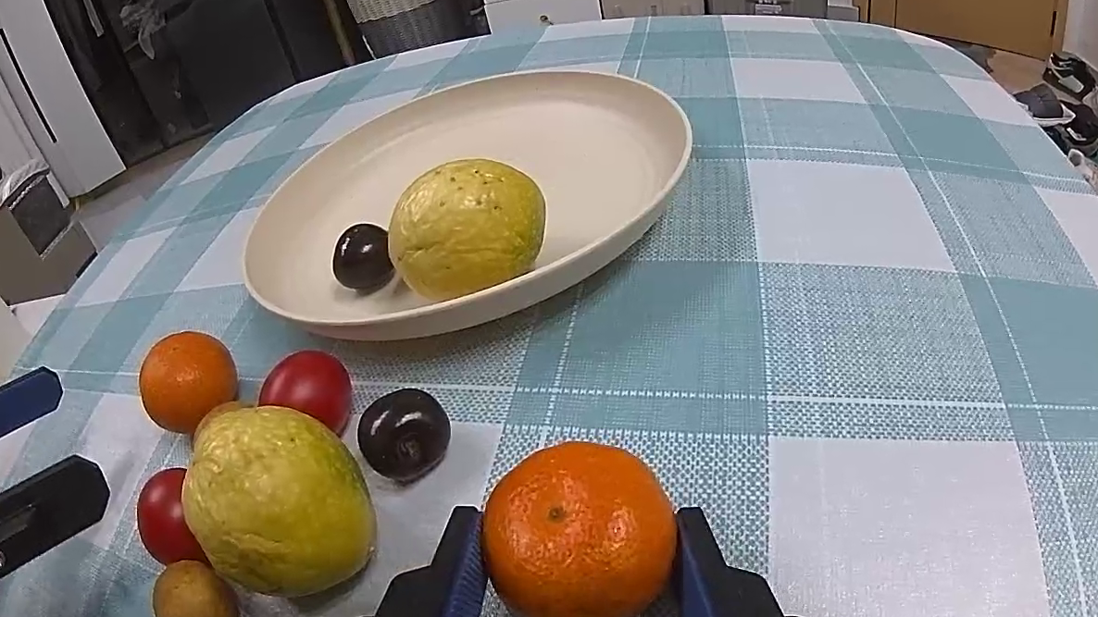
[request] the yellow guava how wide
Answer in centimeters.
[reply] 5.2 centimeters.
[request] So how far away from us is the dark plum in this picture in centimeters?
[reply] 19.7 centimeters.
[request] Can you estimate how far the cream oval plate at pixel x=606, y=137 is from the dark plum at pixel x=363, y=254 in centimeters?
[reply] 12.7 centimeters.
